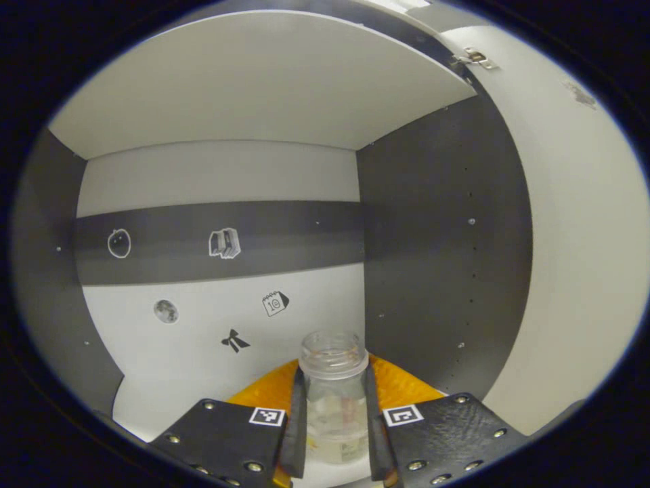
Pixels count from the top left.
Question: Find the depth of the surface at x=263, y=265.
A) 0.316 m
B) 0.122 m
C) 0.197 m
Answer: A)

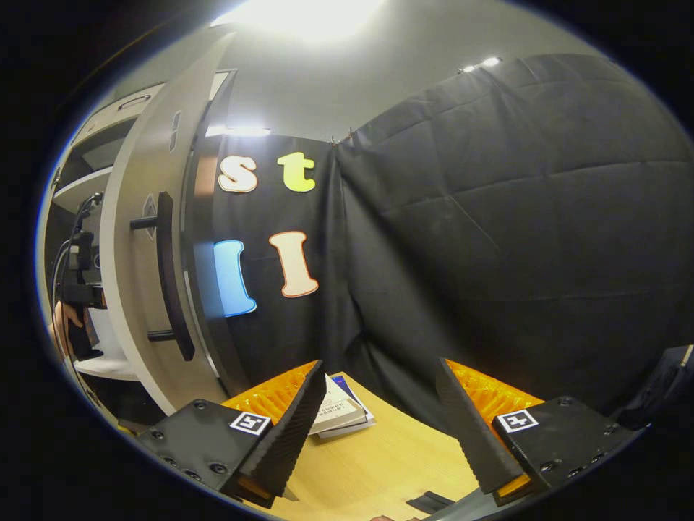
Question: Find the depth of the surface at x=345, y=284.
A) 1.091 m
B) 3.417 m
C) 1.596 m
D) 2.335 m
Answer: A)

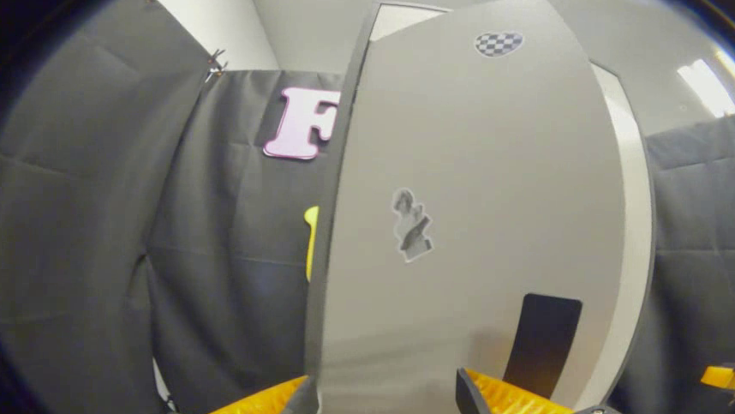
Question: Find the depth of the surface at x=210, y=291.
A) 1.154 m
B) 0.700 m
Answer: B)

